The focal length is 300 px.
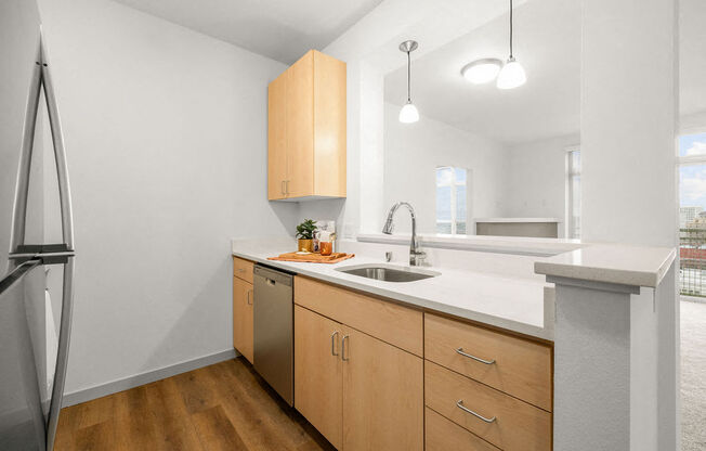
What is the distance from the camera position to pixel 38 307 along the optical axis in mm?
619

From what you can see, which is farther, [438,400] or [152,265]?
[152,265]

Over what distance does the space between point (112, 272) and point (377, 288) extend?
188 cm

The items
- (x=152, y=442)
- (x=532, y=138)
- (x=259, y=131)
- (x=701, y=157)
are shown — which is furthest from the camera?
(x=532, y=138)

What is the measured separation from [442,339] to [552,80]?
3678 millimetres

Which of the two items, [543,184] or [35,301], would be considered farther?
[543,184]

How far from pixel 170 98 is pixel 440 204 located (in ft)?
13.2

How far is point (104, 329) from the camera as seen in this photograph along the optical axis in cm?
195

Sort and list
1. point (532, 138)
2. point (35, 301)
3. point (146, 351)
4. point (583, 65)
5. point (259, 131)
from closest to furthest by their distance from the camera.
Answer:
point (35, 301), point (583, 65), point (146, 351), point (259, 131), point (532, 138)

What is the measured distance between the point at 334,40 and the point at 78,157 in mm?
1968

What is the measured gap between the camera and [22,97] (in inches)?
20.0

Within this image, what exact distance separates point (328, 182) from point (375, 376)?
4.68ft

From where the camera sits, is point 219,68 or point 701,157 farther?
point 701,157

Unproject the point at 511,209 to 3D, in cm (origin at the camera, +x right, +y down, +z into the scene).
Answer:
(334, -33, 634)

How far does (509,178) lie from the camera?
636cm

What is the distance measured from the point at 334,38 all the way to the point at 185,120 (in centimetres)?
132

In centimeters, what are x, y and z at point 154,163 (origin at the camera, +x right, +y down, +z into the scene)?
(-141, -44, 213)

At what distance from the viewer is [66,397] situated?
1808 mm

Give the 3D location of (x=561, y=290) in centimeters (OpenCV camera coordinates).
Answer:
(42, 13, 61)

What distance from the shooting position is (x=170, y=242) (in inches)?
86.6

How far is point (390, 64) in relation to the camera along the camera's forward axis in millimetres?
2258

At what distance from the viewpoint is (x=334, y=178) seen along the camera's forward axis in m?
2.27

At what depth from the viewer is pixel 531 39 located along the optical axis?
8.43ft
